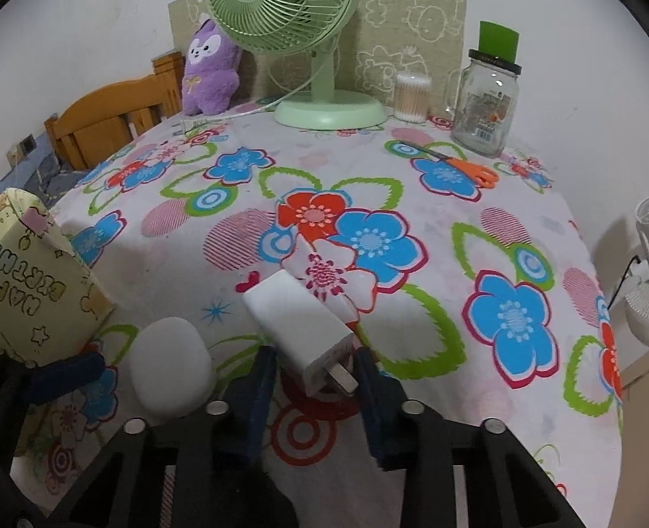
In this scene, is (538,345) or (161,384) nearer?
(161,384)

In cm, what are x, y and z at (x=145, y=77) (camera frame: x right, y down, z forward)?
(-42.5, -46.8, 45.9)

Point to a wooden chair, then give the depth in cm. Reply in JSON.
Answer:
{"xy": [109, 120], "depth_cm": 57.6}

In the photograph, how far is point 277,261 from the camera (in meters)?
0.179

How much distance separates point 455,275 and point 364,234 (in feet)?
0.228

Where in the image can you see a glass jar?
[487, 102]

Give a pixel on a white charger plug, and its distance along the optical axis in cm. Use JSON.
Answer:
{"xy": [300, 332], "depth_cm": 10.5}

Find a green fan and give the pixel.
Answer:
(316,44)

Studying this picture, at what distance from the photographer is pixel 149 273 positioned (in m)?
0.174

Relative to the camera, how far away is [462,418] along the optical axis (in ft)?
0.359

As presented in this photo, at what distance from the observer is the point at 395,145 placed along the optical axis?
303 millimetres

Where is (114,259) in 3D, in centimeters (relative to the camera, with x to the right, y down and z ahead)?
(-17.7, -0.8, 18.6)

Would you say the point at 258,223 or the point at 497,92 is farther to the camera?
the point at 497,92

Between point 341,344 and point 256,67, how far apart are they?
562 millimetres

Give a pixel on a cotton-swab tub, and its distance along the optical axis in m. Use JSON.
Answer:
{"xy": [412, 96], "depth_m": 0.345}

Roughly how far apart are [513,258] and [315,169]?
0.194 m

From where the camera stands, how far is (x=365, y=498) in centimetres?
8.7

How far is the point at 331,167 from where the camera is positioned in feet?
0.862

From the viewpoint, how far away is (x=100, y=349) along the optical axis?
13.1cm

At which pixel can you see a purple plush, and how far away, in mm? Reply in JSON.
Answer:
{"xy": [210, 68], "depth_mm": 373}

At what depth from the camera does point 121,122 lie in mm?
585

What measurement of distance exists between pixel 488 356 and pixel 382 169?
19.9 centimetres

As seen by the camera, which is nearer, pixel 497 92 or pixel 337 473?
pixel 337 473
